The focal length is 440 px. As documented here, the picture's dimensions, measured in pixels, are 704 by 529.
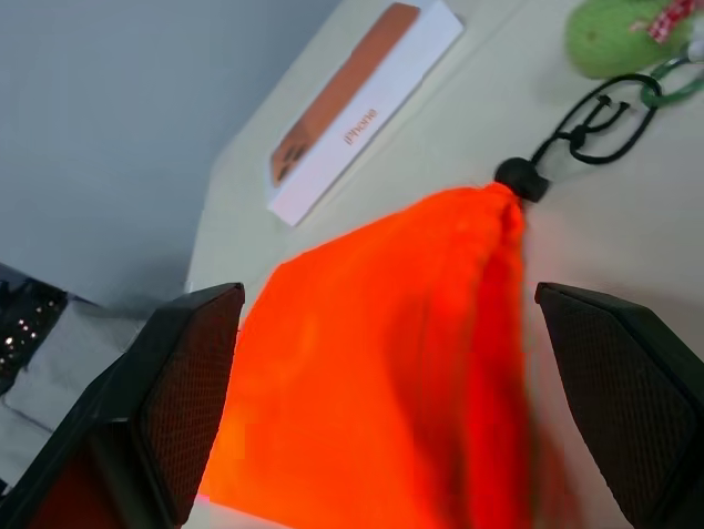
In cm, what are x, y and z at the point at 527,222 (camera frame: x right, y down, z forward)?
(7.0, -1.7, 17.4)

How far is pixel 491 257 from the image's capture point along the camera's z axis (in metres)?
0.156

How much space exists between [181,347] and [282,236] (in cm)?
30.8

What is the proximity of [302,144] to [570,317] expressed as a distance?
0.951 feet

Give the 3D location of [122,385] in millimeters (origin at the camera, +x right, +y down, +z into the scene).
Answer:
(-32, 17, 61)

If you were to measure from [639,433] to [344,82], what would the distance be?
320mm

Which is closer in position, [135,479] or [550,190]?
[135,479]

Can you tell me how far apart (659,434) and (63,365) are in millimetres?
1006

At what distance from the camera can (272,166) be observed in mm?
377

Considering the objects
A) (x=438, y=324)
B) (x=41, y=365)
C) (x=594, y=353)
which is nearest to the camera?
(x=594, y=353)

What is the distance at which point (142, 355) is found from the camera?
0.066 meters

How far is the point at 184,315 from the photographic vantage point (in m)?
0.074

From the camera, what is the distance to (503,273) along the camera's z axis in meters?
0.156

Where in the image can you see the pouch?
[396, 363]

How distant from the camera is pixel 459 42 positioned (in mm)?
295

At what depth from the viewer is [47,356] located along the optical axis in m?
0.838

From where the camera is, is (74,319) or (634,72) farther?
(74,319)

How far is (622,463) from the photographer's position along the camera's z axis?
0.072 m
